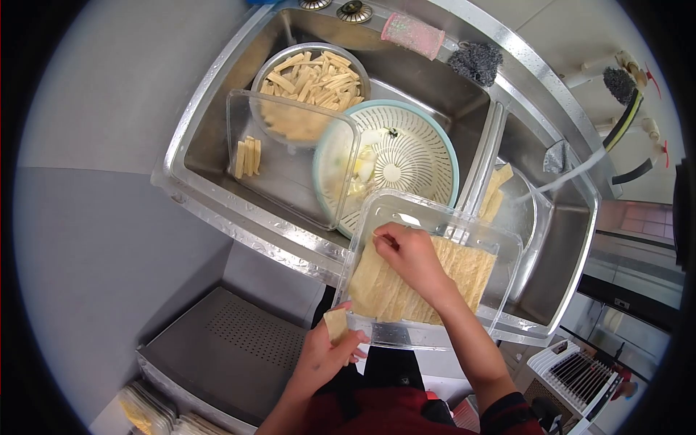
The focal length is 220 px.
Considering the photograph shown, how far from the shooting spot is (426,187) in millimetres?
472

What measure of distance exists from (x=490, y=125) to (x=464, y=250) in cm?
25.2

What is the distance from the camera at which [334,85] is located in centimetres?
44.9

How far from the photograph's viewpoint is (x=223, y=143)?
44.5 cm

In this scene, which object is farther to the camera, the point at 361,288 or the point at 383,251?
the point at 361,288

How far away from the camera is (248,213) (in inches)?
13.43

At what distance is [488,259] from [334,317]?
296mm

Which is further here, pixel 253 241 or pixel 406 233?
pixel 253 241

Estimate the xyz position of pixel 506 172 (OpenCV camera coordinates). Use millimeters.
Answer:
(399, -114, 470)

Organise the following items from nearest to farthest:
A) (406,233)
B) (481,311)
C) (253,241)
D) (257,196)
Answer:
(406,233)
(253,241)
(481,311)
(257,196)

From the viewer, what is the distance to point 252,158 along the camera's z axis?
478mm

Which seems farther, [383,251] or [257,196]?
[257,196]

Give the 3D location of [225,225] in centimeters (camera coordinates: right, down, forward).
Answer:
(-21.4, 1.6, 33.1)

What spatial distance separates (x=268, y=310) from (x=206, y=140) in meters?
0.941

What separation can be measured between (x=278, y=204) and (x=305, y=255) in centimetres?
17.3

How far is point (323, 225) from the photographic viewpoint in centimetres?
44.8

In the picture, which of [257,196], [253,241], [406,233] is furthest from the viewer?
[257,196]

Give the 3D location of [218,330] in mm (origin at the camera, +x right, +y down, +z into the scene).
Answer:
(-555, 472, 703)

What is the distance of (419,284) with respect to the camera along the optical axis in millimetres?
261

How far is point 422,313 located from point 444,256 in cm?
10.9

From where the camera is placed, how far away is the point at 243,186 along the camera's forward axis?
491 millimetres

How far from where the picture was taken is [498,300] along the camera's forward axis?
617 millimetres

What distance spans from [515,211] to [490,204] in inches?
3.90
